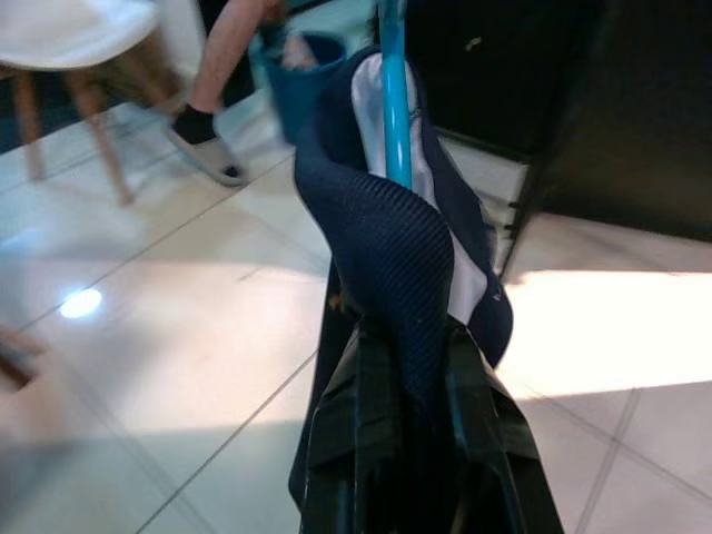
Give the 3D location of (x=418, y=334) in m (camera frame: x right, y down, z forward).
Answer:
(0.010, 0.012, 0.072)

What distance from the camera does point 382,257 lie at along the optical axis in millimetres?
75

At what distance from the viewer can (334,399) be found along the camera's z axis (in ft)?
0.226

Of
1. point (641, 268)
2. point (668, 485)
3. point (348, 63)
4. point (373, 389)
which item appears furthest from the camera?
point (641, 268)

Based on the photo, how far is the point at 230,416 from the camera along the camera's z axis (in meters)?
0.802

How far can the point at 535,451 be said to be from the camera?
0.212ft

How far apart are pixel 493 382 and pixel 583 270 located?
0.993 meters

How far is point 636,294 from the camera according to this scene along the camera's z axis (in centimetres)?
90.7

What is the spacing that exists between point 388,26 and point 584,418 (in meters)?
0.819

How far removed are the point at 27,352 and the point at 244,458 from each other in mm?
506

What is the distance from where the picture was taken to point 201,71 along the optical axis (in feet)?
3.560

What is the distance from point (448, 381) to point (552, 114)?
800 millimetres

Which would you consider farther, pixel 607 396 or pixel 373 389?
pixel 607 396

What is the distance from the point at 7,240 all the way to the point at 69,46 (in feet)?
1.611

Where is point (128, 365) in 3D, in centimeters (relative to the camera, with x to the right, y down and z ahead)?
(-44.2, 20.9, 86.8)

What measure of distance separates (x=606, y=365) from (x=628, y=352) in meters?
0.054

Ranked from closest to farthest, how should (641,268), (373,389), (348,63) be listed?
(373,389)
(348,63)
(641,268)

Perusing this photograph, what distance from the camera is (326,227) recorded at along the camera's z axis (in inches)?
3.54

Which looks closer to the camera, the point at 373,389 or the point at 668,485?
the point at 373,389

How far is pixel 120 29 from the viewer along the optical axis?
1036 millimetres

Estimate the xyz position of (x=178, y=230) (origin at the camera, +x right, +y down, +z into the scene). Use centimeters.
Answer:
(-43.4, -6.7, 109.9)

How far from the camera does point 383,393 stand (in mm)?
65

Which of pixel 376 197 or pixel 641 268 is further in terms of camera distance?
pixel 641 268
